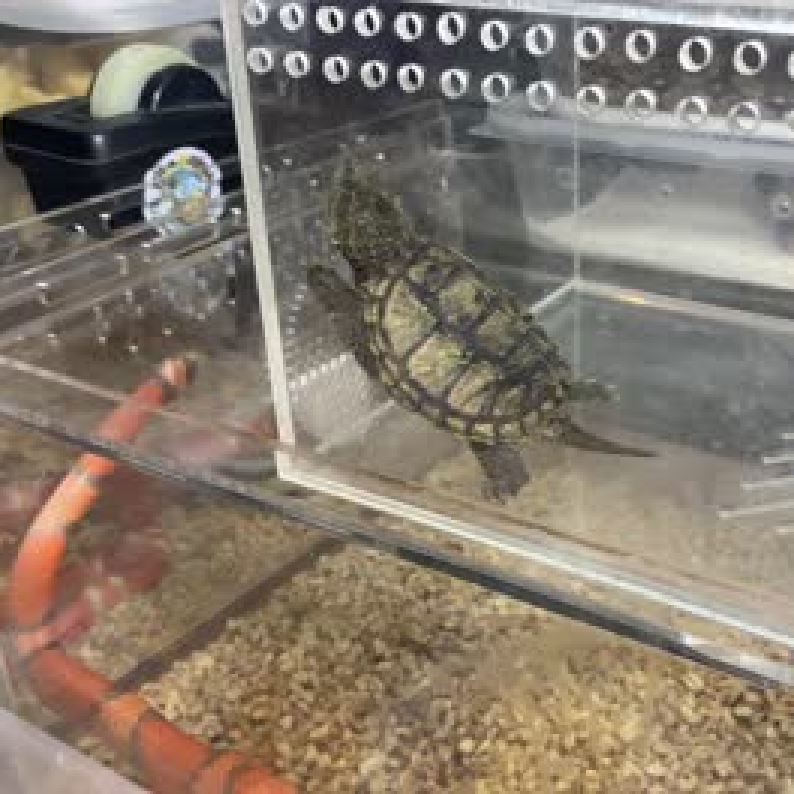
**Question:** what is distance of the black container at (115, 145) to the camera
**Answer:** 940 mm

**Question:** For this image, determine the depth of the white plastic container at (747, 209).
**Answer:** 775 mm

